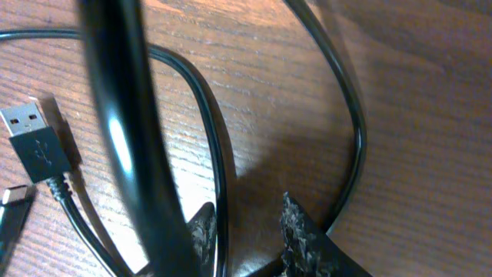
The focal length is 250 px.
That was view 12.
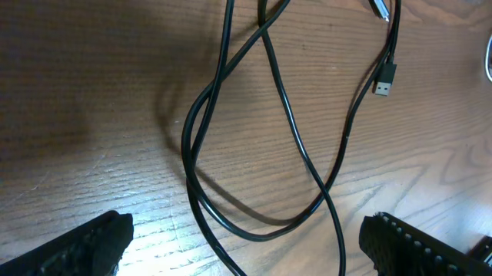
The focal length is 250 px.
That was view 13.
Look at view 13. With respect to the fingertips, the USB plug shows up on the right side of the frame.
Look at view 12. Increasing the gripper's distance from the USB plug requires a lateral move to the right.
